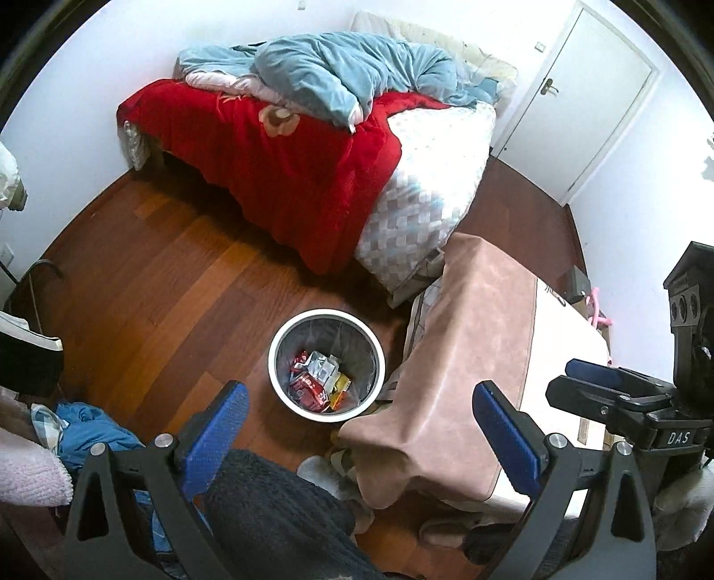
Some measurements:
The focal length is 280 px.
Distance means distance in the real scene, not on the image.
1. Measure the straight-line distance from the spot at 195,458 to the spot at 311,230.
766 mm
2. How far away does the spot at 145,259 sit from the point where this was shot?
822 mm
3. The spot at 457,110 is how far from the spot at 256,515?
1735 mm
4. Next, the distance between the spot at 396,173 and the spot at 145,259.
960 mm
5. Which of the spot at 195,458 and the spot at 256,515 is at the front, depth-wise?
the spot at 195,458
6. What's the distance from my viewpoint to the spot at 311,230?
779 mm
